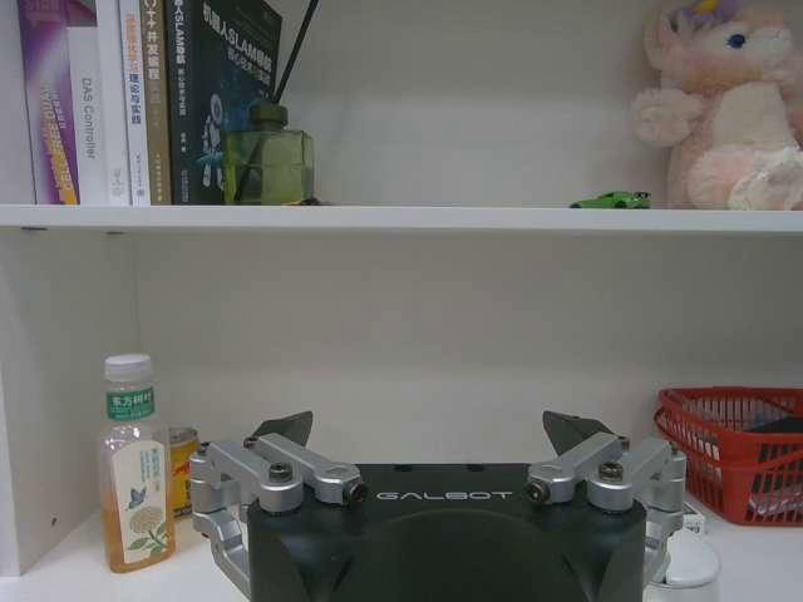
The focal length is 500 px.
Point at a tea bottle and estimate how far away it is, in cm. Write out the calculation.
Location: (134, 460)
Opposite edges: (129, 355), (139, 568)
Span in the image = √((139 − 129)² + (568 − 355)²) = 213 px
Real span ≈ 20.7 cm
Distance from the camera = focal length × real span ÷ span in the image = 500 × 20.7 ÷ 213 = 48.6 cm
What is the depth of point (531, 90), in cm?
65.2
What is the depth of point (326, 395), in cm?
69.5
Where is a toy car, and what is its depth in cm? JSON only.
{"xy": [611, 200], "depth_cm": 50.7}
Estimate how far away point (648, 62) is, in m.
0.649
